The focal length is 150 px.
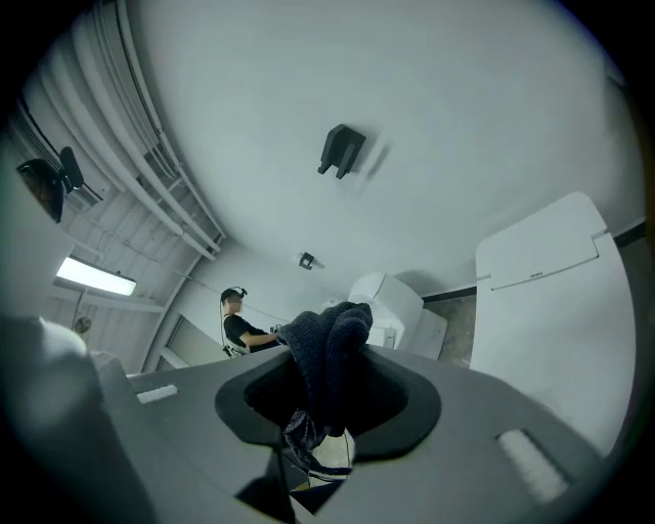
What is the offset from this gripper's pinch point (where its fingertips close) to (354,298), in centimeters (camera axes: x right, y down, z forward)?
(18.0, 14.7, 85.7)

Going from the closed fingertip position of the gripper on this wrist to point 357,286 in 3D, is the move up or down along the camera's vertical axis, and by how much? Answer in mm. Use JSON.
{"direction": "down", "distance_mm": 67}

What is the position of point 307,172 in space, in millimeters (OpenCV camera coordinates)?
(-94, -447, 658)

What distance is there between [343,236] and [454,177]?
0.70 meters

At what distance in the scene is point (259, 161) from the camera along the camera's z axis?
700mm

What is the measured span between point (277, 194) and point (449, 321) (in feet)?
4.62

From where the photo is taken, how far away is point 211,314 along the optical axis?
207.4 cm

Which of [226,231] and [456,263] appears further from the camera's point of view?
[226,231]

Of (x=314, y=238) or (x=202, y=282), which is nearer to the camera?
(x=314, y=238)

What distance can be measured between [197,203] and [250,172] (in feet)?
5.33

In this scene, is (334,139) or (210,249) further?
(210,249)

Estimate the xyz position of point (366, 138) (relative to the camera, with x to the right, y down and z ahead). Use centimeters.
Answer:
(13.2, -42.9, 42.0)

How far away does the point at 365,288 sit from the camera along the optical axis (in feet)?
2.79

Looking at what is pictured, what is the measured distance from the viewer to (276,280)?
2.44 m

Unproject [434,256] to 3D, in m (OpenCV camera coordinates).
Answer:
(0.573, -0.057, 0.730)

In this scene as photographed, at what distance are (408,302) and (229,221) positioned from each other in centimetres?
210.5

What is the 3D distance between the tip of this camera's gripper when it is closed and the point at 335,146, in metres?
0.56

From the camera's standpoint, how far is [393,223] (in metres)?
0.70

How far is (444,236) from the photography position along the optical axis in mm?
598

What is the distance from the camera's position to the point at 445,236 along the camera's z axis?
59.4cm

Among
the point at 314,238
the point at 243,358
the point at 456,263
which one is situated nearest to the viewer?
the point at 243,358

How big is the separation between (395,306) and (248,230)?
1.75 m

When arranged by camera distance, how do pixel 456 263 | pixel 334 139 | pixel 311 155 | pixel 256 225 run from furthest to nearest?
pixel 256 225 > pixel 456 263 > pixel 311 155 > pixel 334 139

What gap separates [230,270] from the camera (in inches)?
91.22

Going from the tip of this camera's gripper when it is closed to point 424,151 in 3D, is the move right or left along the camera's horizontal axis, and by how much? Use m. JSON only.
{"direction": "right", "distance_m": 0.308}

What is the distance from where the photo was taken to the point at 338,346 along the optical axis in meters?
0.09

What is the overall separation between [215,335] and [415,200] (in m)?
2.91
